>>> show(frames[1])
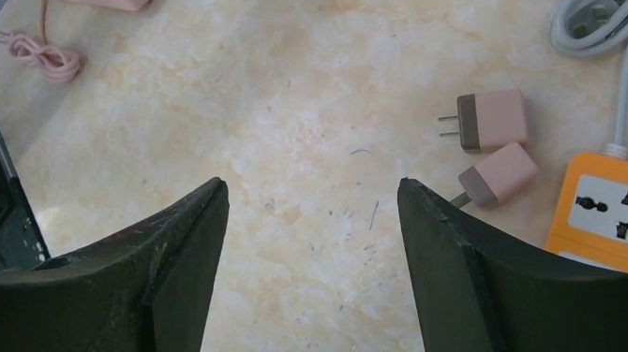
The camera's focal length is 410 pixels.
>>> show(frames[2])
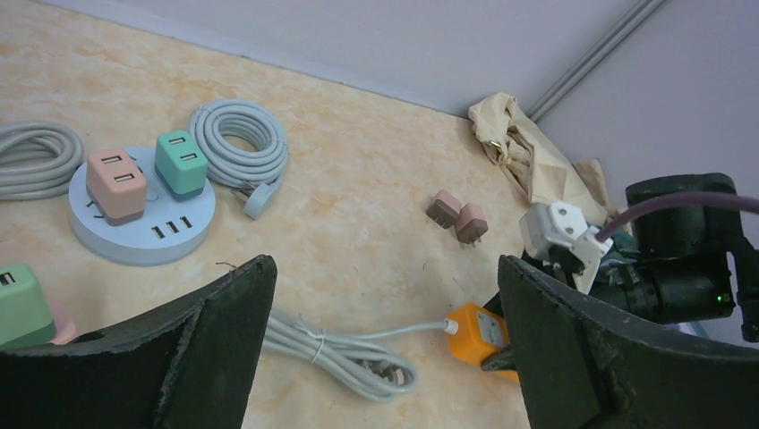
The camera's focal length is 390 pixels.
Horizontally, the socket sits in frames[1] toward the right.
